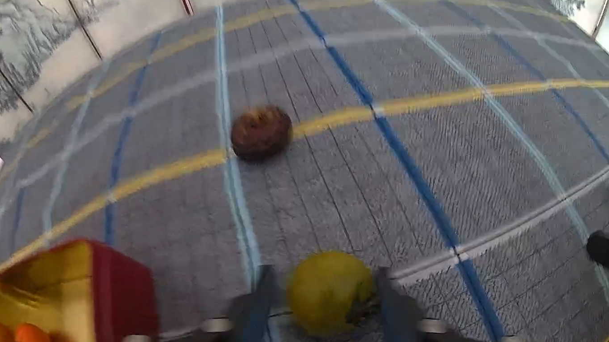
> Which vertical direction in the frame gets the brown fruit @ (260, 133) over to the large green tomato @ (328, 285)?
Down.
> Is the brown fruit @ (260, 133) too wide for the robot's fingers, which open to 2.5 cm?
Yes.
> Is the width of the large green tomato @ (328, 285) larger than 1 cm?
Yes.
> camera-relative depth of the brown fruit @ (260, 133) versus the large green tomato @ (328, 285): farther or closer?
Farther.
